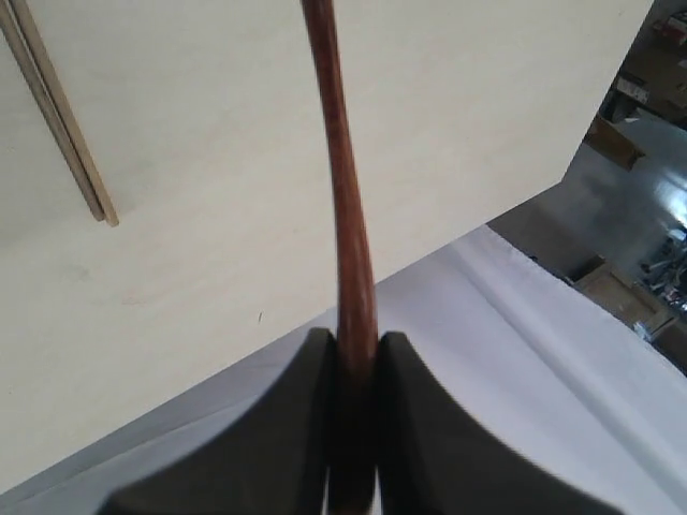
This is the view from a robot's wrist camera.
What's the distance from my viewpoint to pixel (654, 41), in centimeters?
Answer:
around 200.9 cm
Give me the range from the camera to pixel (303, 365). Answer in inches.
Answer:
around 3.9 in
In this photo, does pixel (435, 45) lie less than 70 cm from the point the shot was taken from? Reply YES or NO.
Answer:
YES
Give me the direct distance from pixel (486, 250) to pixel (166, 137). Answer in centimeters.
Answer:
around 81.3 cm
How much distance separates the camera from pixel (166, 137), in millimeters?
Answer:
around 380 mm
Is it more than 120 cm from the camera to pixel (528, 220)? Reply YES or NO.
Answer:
YES
